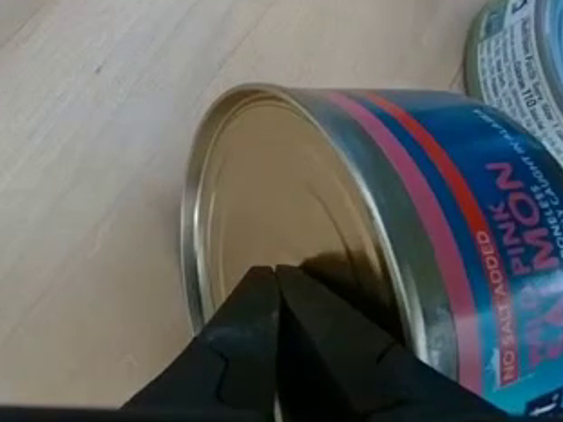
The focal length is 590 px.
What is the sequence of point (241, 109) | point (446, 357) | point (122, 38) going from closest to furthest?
point (446, 357) < point (241, 109) < point (122, 38)

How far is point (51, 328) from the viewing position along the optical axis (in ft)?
0.419

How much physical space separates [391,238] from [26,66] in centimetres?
9.8

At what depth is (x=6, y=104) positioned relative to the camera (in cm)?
13.0

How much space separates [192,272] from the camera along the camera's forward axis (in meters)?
0.144

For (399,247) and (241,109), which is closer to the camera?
(399,247)

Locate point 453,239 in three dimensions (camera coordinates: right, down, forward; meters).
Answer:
(0.026, 0.004, 0.093)

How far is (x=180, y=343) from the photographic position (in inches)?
5.59

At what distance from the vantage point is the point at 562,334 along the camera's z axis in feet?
0.327

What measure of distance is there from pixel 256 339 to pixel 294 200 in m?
0.037

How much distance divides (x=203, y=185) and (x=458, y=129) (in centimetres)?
5.8

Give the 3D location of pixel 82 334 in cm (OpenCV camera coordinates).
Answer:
(-4.6, 2.8, 13.1)

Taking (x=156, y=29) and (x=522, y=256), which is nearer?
(x=522, y=256)

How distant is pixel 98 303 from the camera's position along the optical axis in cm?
13.4

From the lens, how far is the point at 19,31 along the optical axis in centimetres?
13.4

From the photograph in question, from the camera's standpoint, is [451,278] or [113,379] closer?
[451,278]

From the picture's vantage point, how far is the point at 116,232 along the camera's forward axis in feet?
0.454

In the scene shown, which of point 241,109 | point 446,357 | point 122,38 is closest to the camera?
point 446,357

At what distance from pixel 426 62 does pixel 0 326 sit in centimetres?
15.2

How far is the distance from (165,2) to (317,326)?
11.0cm

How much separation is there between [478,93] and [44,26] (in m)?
0.141

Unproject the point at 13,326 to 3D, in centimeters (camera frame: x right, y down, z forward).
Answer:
(-5.9, 2.6, 12.4)

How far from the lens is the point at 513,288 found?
0.095m
